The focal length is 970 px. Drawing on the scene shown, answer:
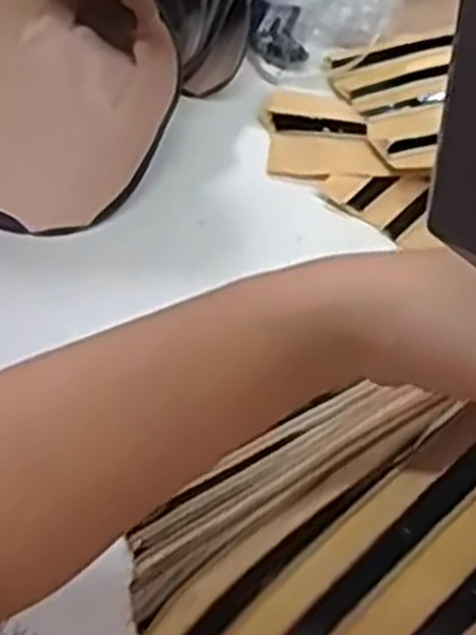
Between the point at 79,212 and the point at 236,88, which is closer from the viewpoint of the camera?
the point at 79,212

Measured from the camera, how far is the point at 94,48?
0.672m

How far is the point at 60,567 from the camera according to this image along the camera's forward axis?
368 mm

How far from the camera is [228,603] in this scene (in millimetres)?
364

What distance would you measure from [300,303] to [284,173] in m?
0.312

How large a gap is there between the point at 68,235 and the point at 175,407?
0.283 metres

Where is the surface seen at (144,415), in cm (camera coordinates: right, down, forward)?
(-3.3, 3.5, 35.0)

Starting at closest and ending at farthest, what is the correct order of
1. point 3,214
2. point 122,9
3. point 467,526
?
1. point 467,526
2. point 3,214
3. point 122,9

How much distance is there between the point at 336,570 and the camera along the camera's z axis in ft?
1.150

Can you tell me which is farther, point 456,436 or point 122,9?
point 122,9

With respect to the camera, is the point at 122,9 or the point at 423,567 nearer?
the point at 423,567

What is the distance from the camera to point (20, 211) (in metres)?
0.605

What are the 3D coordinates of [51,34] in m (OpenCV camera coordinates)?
(-0.126, -0.192, 0.655)

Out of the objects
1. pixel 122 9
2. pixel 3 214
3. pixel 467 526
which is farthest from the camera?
pixel 122 9

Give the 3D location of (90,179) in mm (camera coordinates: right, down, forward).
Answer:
(-94, -88, 618)

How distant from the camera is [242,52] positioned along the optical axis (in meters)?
0.661

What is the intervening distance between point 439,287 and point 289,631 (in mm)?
134

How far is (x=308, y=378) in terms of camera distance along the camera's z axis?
13.82 inches

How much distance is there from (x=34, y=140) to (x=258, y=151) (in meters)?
0.147

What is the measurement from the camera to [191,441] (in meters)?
0.359

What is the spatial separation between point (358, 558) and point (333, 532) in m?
0.014

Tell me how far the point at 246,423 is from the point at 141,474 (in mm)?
43

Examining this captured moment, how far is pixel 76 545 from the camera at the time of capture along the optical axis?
0.368m
